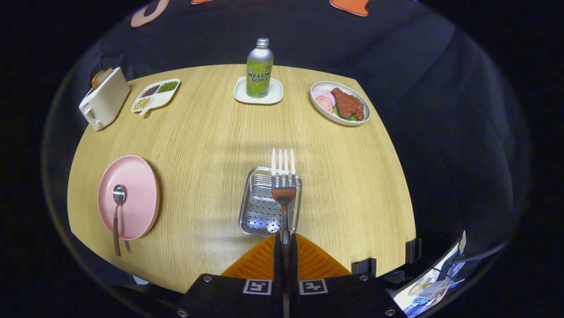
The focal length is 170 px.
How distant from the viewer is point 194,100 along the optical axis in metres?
0.423

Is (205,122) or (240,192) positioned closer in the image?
(240,192)

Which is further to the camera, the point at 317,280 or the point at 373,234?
the point at 373,234

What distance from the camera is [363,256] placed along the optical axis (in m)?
0.264

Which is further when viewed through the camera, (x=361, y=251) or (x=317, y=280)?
(x=361, y=251)

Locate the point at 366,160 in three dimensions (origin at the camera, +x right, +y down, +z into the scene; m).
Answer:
(0.214, 0.003, 0.389)

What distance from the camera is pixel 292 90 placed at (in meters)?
0.492

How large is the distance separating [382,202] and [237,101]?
48.4 cm

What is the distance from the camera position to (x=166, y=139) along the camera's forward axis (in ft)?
1.122

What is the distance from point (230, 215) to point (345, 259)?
0.250 metres

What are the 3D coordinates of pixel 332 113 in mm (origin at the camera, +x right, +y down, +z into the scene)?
(139, -147, 440)

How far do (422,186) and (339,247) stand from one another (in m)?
0.516

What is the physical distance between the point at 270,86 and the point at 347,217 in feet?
1.533

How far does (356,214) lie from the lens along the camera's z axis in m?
0.314

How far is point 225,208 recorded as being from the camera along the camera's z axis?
288 millimetres

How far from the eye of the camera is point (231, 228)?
0.271 metres

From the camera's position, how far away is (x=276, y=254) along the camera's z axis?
3.81 inches

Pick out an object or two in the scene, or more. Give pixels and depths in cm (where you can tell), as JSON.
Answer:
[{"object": "holder", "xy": [262, 209], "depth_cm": 27.1}, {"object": "fork", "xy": [283, 181]}, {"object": "bottle", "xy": [259, 68], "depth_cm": 34.1}, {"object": "wooden table", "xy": [200, 131], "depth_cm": 36.9}]
